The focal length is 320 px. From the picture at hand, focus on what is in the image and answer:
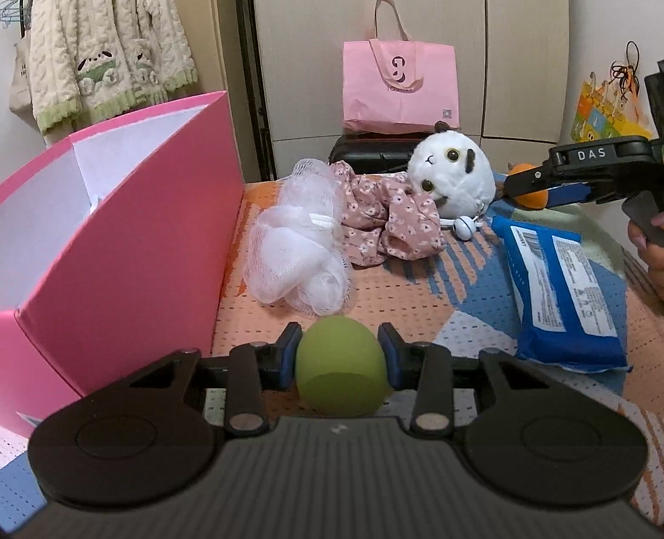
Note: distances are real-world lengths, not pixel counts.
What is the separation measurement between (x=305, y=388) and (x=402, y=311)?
0.090 metres

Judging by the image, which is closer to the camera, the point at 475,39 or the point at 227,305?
the point at 227,305

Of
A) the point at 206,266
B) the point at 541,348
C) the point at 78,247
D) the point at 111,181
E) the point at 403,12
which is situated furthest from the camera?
the point at 403,12

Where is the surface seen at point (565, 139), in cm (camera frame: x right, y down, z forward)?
(84.0, -45.6, 83.7)

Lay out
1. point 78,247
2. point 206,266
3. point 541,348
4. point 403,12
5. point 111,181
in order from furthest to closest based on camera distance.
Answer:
point 403,12
point 111,181
point 206,266
point 541,348
point 78,247

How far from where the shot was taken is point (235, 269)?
222 mm

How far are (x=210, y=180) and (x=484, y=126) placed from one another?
0.988 metres

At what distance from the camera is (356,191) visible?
0.204m

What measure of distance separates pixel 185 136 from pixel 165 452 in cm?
15.3

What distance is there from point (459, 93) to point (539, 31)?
0.396 metres

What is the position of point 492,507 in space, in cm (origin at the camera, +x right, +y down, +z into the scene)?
(2.6, 4.0, 3.6)

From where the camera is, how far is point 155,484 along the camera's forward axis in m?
0.040

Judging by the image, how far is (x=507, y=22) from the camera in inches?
25.07

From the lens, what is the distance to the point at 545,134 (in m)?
0.870

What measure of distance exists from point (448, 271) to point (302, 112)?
84.4 cm

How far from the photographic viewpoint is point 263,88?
0.840 m

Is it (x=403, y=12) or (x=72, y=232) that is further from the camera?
(x=403, y=12)

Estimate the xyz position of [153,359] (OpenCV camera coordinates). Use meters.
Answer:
(-0.065, 0.034, 0.099)

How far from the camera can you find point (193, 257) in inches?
6.16

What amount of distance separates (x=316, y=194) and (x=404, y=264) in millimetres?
81

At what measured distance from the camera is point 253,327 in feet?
0.591

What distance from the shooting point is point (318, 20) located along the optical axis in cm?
69.3

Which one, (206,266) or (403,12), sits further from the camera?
(403,12)
